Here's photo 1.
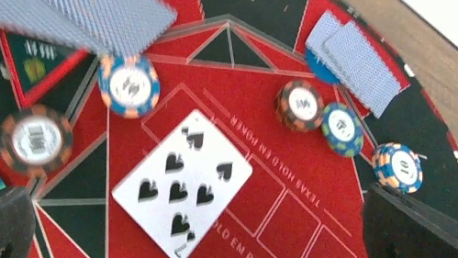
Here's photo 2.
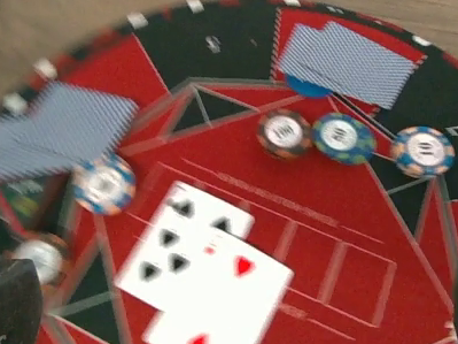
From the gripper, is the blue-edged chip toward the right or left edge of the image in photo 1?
left

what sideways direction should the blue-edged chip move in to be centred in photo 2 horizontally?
left

